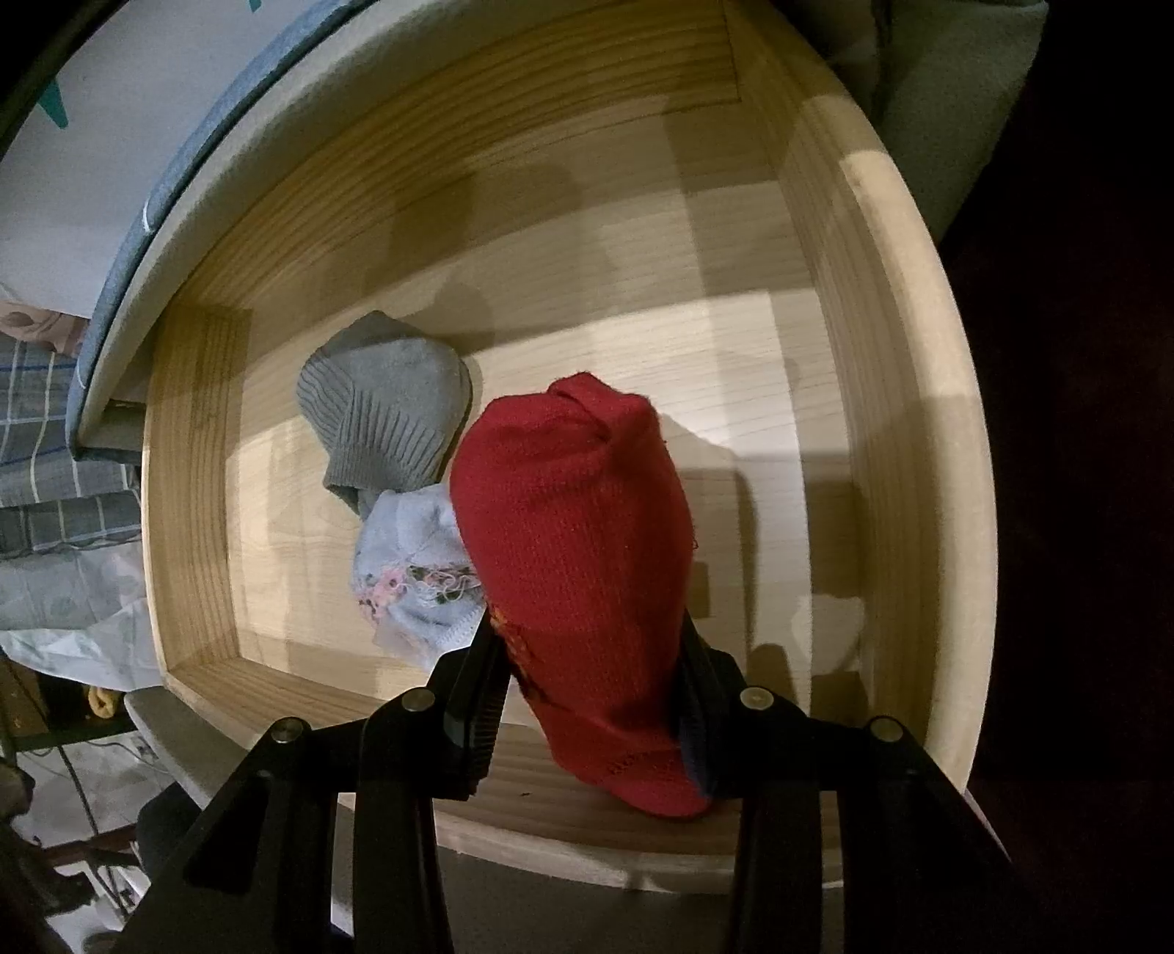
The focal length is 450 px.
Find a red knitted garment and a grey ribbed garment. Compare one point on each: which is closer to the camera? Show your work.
Red knitted garment: at (569, 498), depth: about 7.8 cm
Grey ribbed garment: at (381, 392), depth: about 16.4 cm
Compare the depths: 7.8 < 16.4
Closer to the camera: red knitted garment
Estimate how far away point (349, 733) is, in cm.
7.0
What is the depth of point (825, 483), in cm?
13.8
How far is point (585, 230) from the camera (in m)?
0.17
